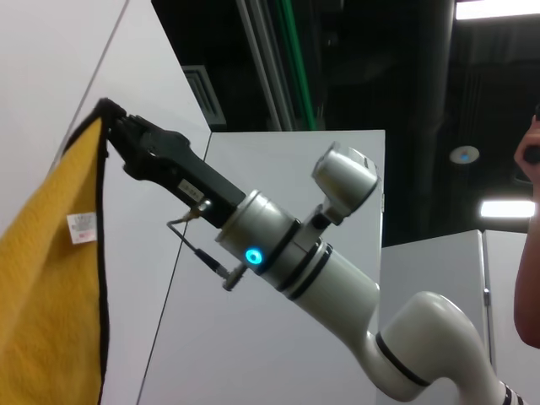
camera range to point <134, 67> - 0.88 metres.
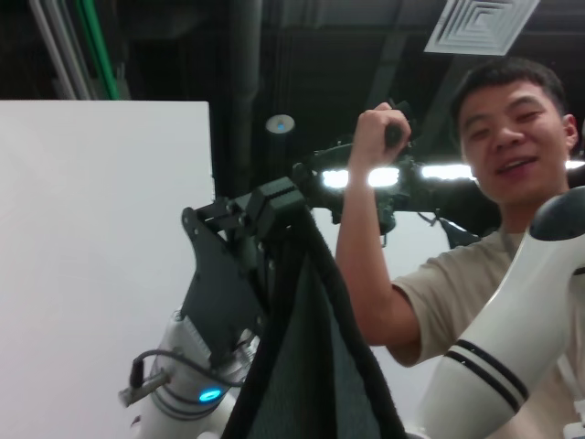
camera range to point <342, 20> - 2.99 metres.
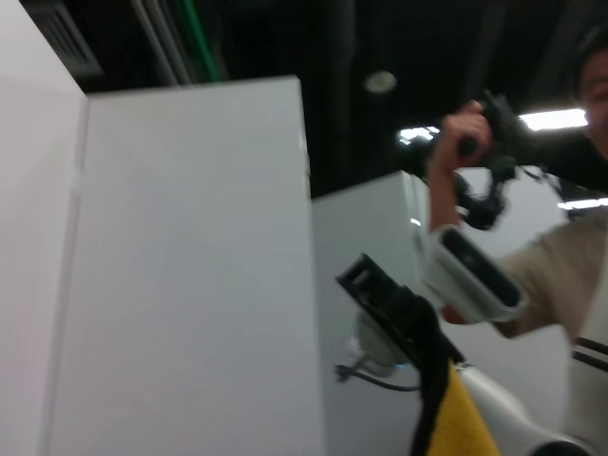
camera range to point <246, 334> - 0.91 metres.
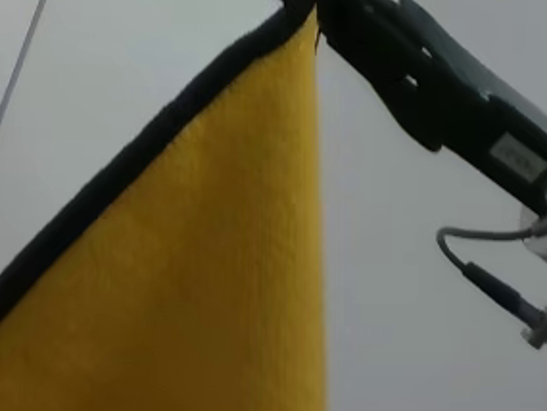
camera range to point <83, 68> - 0.81 metres.
